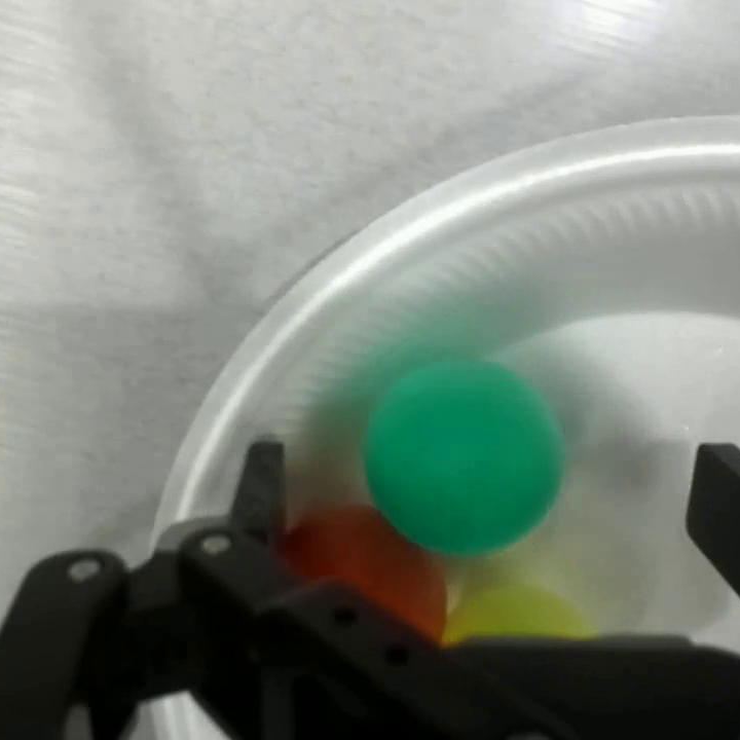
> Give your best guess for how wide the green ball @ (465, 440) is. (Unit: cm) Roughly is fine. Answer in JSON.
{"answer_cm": 4}
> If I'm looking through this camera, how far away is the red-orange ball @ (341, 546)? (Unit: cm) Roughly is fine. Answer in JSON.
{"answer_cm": 15}
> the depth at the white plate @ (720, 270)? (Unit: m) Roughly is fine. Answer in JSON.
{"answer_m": 0.15}
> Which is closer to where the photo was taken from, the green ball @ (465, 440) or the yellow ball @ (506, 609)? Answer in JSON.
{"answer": "green ball"}
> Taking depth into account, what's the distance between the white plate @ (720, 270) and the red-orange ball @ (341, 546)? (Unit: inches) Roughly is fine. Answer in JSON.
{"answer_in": 4}
